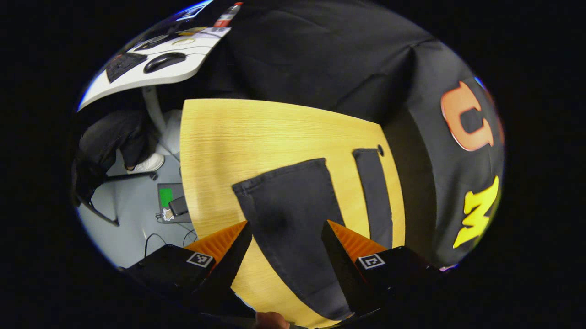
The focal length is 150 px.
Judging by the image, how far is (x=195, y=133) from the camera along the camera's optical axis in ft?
0.574

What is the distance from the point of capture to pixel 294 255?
0.640ft

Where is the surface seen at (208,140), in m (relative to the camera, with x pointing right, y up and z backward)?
(-0.119, 0.047, -0.184)

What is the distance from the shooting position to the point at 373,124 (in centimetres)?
54.1

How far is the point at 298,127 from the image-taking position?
0.289m

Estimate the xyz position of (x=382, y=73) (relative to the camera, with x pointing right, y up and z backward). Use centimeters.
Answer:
(38.4, 45.3, -39.8)

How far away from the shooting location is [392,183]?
0.480m

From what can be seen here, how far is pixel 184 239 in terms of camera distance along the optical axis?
0.640m

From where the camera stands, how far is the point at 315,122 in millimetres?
326

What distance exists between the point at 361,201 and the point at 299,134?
23.9cm

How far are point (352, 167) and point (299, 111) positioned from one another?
0.203m

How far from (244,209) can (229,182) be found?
1.84 inches

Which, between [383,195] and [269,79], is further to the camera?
[269,79]

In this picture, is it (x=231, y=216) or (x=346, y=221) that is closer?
(x=231, y=216)

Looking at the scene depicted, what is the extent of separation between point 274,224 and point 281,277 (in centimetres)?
10.9

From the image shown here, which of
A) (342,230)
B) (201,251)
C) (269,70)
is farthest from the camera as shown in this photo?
(269,70)

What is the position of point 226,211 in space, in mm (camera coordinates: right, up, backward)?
(-85, -64, -172)

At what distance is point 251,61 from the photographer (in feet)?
1.503

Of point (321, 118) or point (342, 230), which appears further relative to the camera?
point (321, 118)

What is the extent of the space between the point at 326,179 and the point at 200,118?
25.6 centimetres

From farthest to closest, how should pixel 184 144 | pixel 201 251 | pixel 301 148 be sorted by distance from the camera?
pixel 301 148 > pixel 184 144 > pixel 201 251

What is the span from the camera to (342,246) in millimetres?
93

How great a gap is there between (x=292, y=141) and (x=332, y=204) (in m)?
0.156
